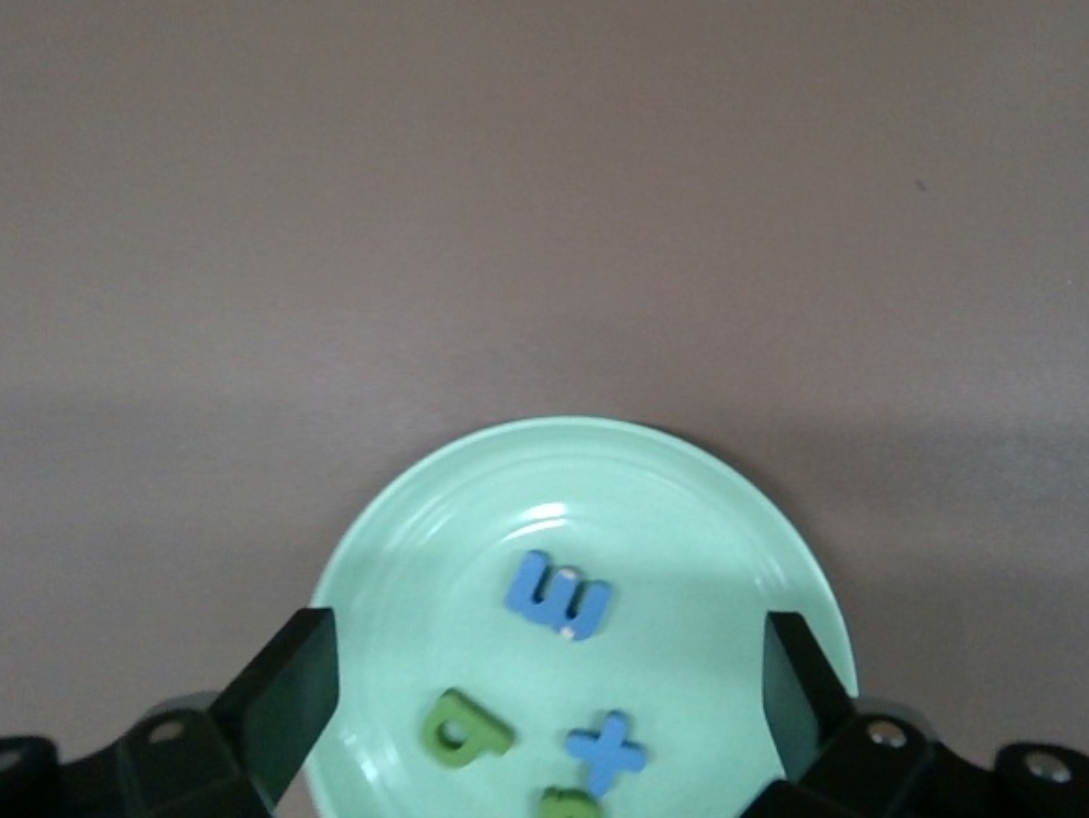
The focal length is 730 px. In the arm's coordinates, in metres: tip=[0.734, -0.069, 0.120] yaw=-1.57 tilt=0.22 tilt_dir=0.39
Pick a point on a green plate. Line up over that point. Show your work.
Green plate: at (740, 538)
Where the gripper would land: (596, 573)
Gap right in the image ≈ 0.055 m
Gap up in the image ≈ 0.013 m
Image right, in the arm's axes = (cos(yaw), sin(yaw)) = (cos(-1.57), sin(-1.57)) = (0.001, -1.000)
Image up, in the arm's axes = (-sin(yaw), cos(yaw)) = (1.000, 0.001)
Move = gap right · image right + gap up · image up = 0.055 · (0.001, -1.000) + 0.013 · (1.000, 0.001) = (0.013, -0.055) m
Goal = tip + move = (0.734, -0.069) + (0.013, -0.055) = (0.747, -0.124) m
Length of the move = √(0.013² + (-0.055)²) = 0.057 m
Already lined up (within 0.02 m)? 0.057 ≥ 0.02, so no
